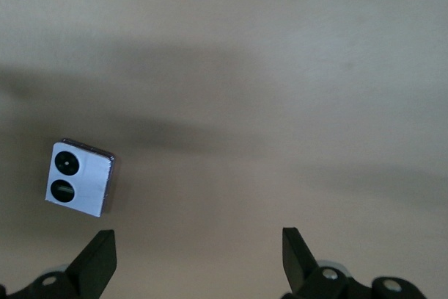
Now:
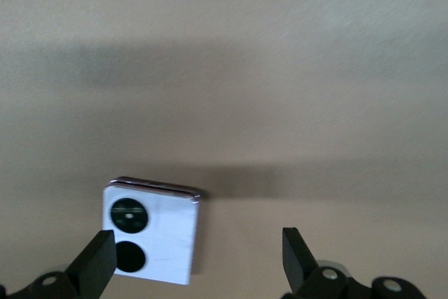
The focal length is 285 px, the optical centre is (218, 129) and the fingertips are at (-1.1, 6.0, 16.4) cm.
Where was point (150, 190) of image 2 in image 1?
[83, 149]
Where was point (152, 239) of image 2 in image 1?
[79, 182]
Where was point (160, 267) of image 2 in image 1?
[82, 201]
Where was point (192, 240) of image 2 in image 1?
[105, 186]
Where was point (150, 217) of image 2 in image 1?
[80, 166]
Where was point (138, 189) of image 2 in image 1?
[76, 146]
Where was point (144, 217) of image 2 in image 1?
[77, 166]
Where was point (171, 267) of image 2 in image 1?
[89, 202]
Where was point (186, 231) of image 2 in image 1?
[102, 180]
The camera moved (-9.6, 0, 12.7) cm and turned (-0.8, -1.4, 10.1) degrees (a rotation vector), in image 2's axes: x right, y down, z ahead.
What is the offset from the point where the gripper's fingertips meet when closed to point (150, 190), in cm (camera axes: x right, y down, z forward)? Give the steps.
In image 1: (83, 149)
Lens distortion: small
With the camera's turn undone = (83, 149) rotated by (0.8, 1.4, -10.1) degrees = (97, 167)
Parallax in x = 97 - 150 = -53 px
Pixels from centre = 97 - 218 = -121 px
Depth = (focal length * move right - pixels from centre * move ahead) / parallax = (285 * (-9.6) - (-121) * 12.7) / (-53) = (-2736 - (-1536.7)) / (-53) = -1199.3 / (-53) = 22.6 cm
Right of the camera = (x - centre x) * depth / focal length = (150 - 218) * 22.6 / 285 = -5.4 cm
Down from the camera = (y - centre y) * depth / focal length = (190 - 129) * 22.6 / 285 = 4.8 cm
Offset = (right, down, depth) - fingertips = (-5.4, 4.8, 22.6) - (-1.1, 6.0, 16.4) = (-4.3, -1.2, 6.2) cm
Would the fingertips close on that exact spot? no
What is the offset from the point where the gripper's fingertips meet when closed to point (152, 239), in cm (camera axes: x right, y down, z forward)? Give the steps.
In image 1: (79, 182)
Lens distortion: small
With the camera's turn undone = (79, 182) rotated by (0.8, 1.4, -10.1) degrees = (99, 200)
Parallax in x = 99 - 152 = -53 px
Pixels from centre = 99 - 218 = -119 px
Depth = (focal length * move right - pixels from centre * move ahead) / parallax = (285 * (-9.6) - (-119) * 12.7) / (-53) = (-2736 - (-1511.3)) / (-53) = -1224.7 / (-53) = 23.1 cm
Right of the camera = (x - centre x) * depth / focal length = (152 - 218) * 23.1 / 285 = -5.3 cm
Down from the camera = (y - centre y) * depth / focal length = (239 - 129) * 23.1 / 285 = 8.9 cm
Offset = (right, down, depth) - fingertips = (-5.3, 8.9, 23.1) - (-1.1, 6.0, 16.4) = (-4.2, 2.9, 6.7) cm
Would the fingertips close on that exact spot? no
